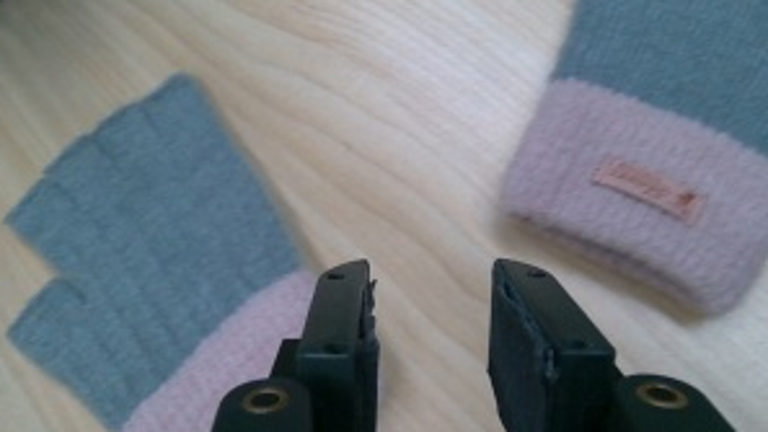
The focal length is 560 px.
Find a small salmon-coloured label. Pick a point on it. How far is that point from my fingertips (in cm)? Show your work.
Where the fingertips would meet: pixel (428, 299), depth ≈ 11.2 cm
Small salmon-coloured label: pixel (627, 177), depth ≈ 17.4 cm
Forward = object depth - fingertip depth = 17.4 - 11.2 = 6.2 cm
Right of the fingertips ≈ 6.6 cm
Down from the fingertips ≈ -3.4 cm
Total distance = sqrt(forward^2 + right^2 + down^2) = sqrt(6.2^2 + 6.6^2 + (-3.4)^2) = 9.7 cm
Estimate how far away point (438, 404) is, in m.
0.18
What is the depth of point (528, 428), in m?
0.08
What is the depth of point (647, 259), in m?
0.17
